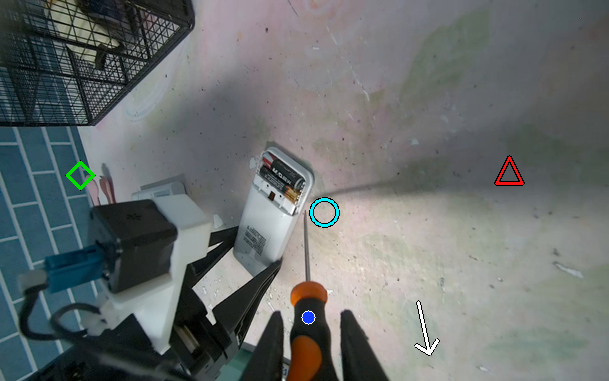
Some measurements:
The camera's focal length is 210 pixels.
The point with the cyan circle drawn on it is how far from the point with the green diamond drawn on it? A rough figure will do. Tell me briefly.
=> Roughly 72 centimeters.
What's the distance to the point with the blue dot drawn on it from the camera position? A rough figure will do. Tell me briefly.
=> 9 centimeters, roughly.
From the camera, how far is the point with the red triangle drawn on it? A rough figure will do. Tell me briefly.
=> Roughly 11 centimeters from the viewpoint.
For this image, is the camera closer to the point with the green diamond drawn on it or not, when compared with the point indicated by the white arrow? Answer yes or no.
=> No.
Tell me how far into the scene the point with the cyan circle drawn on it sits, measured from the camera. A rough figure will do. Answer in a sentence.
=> It's 18 centimeters away.
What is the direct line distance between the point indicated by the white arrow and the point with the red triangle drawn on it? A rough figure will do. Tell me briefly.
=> Estimated: 13 centimeters.
